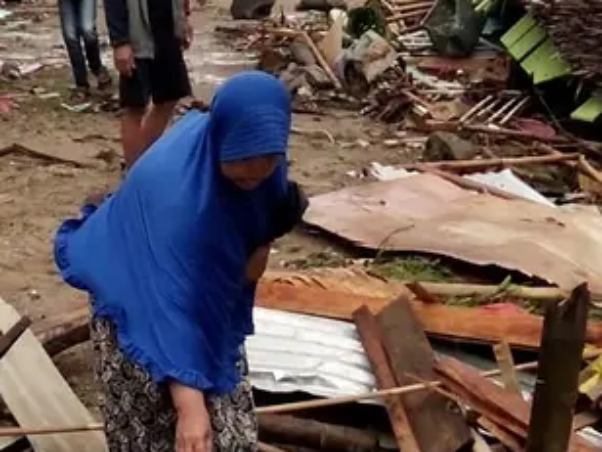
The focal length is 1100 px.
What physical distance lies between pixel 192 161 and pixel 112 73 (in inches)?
341

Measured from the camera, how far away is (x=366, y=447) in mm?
4456

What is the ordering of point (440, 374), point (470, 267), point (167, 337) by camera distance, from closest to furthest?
point (167, 337) → point (440, 374) → point (470, 267)

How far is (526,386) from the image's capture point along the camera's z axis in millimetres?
4888

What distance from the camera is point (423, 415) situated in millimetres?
4382

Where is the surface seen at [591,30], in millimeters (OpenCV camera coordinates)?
(2527, -1707, 9875)

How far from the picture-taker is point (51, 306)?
574cm

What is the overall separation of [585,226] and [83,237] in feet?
13.2

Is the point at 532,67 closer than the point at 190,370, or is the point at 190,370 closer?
the point at 190,370

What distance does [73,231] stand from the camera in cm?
358

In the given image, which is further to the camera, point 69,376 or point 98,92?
point 98,92

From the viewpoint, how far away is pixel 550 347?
6.57 feet

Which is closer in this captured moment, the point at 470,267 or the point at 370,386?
the point at 370,386

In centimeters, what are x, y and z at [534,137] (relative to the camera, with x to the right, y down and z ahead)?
(196, -74, 945)

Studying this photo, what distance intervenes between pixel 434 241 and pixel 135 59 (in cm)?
232

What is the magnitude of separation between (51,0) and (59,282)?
12.6 meters

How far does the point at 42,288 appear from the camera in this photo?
5.98 metres

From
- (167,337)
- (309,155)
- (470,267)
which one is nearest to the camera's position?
(167,337)

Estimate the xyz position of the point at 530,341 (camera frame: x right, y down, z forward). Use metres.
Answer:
(1.04, 0.53, 5.07)

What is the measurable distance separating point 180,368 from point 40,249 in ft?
12.2

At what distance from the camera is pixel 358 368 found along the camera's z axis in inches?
187

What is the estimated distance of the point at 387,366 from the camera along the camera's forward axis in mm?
4679

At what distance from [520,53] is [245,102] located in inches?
318
